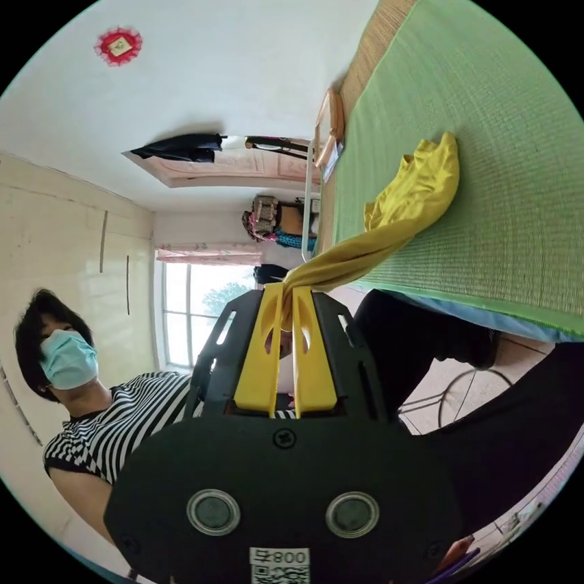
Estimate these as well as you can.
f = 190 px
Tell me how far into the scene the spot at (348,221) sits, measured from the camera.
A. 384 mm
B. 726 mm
B. 726 mm

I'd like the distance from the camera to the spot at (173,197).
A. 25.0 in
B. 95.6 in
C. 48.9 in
B. 95.6 in

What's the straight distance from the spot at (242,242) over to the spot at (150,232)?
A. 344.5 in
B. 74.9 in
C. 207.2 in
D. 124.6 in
B. 74.9 in

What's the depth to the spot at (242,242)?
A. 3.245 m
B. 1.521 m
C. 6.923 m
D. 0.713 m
A. 3.245 m

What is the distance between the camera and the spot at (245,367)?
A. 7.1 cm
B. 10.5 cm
A. 7.1 cm

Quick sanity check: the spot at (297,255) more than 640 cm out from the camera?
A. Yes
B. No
B. No

